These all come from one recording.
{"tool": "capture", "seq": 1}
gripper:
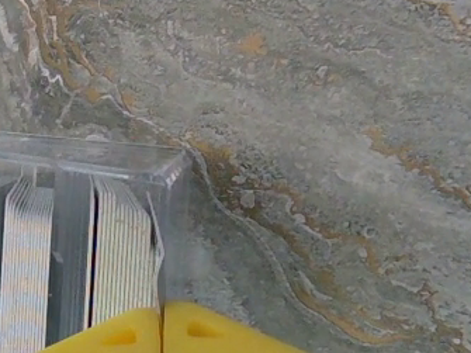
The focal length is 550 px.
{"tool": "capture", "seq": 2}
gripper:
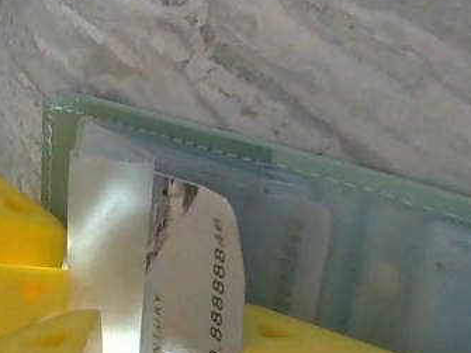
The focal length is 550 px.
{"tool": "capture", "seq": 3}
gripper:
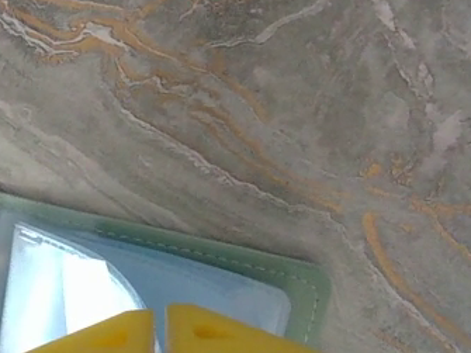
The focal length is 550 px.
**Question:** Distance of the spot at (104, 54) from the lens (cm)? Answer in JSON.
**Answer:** {"value_cm": 12.7}

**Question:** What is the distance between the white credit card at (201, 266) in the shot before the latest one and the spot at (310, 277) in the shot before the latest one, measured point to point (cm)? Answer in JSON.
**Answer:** {"value_cm": 2.3}

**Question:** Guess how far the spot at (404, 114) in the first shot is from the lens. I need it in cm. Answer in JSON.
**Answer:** {"value_cm": 16.5}

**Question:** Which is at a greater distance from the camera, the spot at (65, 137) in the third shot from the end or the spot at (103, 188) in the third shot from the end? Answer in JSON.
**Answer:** {"value": "spot at (65, 137) in the third shot from the end"}

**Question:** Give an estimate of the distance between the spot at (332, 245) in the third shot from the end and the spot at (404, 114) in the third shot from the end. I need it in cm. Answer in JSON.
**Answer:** {"value_cm": 4.4}

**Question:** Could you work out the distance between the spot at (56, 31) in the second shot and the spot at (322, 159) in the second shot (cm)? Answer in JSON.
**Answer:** {"value_cm": 6.9}

